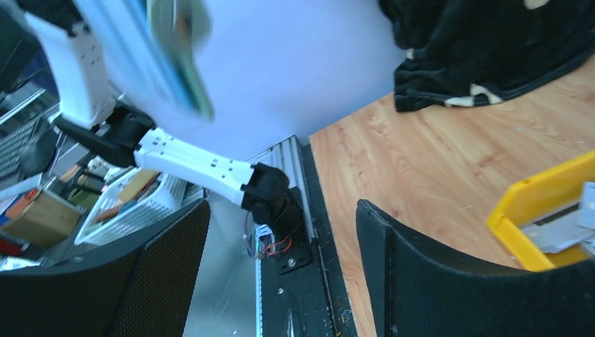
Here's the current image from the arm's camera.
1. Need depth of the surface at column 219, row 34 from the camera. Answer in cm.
66.8 cm
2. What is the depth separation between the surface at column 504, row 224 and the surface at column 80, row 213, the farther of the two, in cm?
327.5 cm
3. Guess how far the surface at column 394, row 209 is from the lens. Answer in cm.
51.2 cm
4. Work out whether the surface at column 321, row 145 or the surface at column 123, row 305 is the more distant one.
the surface at column 321, row 145
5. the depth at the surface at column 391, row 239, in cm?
9.6 cm
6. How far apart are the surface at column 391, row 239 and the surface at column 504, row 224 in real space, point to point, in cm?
35.4 cm
